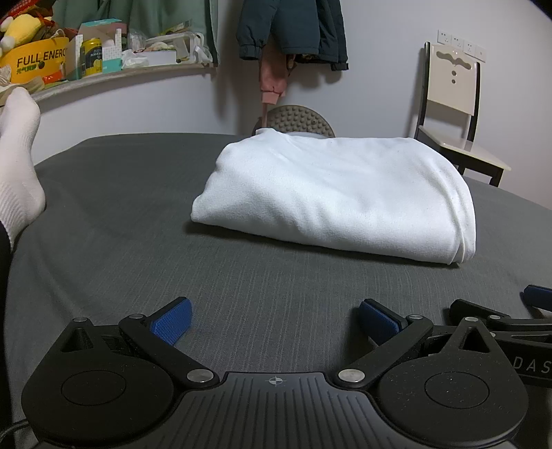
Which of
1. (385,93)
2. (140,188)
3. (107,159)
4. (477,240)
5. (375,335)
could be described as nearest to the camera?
(375,335)

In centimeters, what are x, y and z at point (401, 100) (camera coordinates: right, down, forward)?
(68.2, -75.6, 114.1)

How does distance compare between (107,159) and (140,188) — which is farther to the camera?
(107,159)

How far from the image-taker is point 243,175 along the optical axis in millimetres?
187

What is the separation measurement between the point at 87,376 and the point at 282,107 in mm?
1483

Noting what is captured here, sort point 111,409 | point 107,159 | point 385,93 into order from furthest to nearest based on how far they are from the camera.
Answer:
point 385,93
point 107,159
point 111,409

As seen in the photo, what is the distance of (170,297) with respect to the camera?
0.147 metres

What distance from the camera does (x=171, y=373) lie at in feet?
0.203

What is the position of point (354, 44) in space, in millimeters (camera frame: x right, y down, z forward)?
(411, -1004, 1015)

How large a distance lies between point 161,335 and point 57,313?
0.324 ft

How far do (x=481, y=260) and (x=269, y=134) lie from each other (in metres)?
0.235

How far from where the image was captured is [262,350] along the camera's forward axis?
0.123 meters

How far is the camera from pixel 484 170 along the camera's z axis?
0.816m

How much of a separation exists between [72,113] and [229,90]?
0.904 meters

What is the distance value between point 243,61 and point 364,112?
0.703 metres

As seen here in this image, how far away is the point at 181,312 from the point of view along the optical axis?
0.121 metres

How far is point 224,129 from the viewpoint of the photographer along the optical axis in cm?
124.4

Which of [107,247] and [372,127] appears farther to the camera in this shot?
[372,127]

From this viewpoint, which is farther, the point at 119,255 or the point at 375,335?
the point at 119,255

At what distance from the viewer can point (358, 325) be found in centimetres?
13.6

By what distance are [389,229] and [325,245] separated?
0.047 m

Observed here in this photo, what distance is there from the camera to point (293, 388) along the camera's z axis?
0.057 m

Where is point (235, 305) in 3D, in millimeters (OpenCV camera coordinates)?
(-22, 37, 146)
